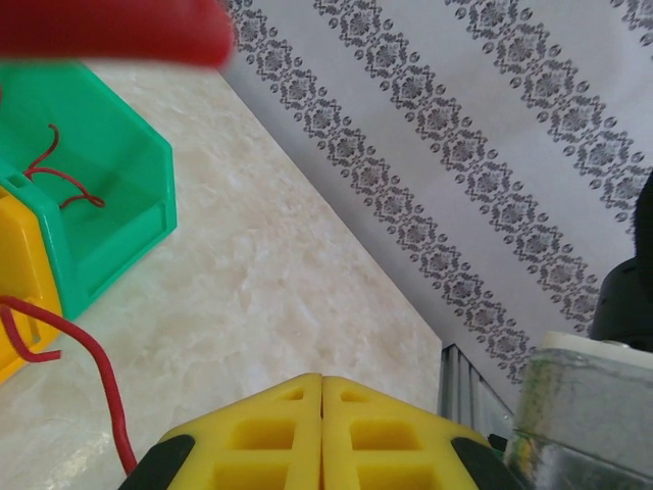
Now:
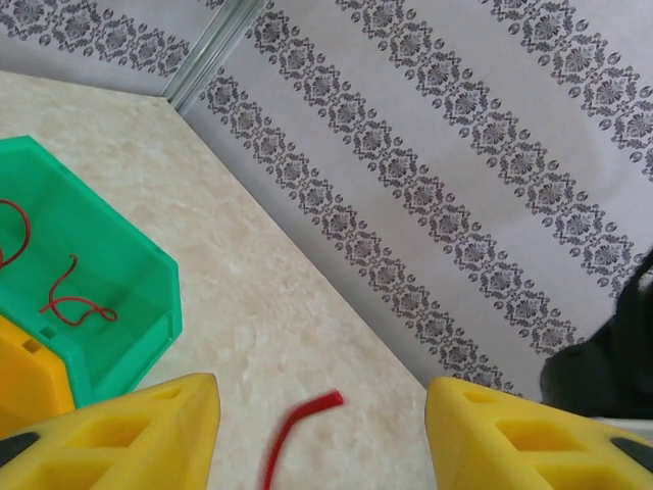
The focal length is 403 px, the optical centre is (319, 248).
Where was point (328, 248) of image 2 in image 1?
[333, 175]
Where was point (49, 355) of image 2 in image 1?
[18, 206]
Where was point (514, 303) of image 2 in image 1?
[525, 238]
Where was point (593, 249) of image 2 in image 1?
[615, 181]
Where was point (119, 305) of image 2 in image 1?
[108, 194]
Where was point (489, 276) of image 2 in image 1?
[501, 208]
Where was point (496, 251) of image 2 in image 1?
[511, 182]
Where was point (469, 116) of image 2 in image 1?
[495, 29]
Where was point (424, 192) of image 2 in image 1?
[439, 115]
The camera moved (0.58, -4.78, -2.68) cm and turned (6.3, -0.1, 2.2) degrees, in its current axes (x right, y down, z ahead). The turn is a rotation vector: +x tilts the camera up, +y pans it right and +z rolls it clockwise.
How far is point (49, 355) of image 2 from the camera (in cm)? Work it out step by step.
Match in image 1: (18, 206)
Lens distortion: small
Without the rotation = (18, 206) rotated by (-6.3, 0.1, -2.2) degrees = (20, 262)
Disparity in y = 262 − 355 = -93 px
Pixels from centre = 262 − 248 = 14 px
Depth = (focal length × move down − pixels from centre × move ahead) ÷ disparity = (403 × (-4.78) − 14 × (-2.68)) ÷ (-93) = (-1926.34 − (-37.52)) ÷ (-93) = -1888.82 ÷ (-93) = 20.3 cm
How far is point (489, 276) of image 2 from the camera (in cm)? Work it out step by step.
Match in image 1: (501, 208)
Lens distortion: small
Without the rotation = (501, 208) rotated by (-6.3, 0.1, -2.2) degrees = (500, 245)
Disparity in y = 245 − 276 = -31 px
Pixels from centre = 245 − 248 = -3 px
Depth = (focal length × move down − pixels from centre × move ahead) ÷ disparity = (403 × (-4.78) − (-3) × (-2.68)) ÷ (-31) = (-1926.34 − 8.04) ÷ (-31) = -1934.38 ÷ (-31) = 62.4 cm
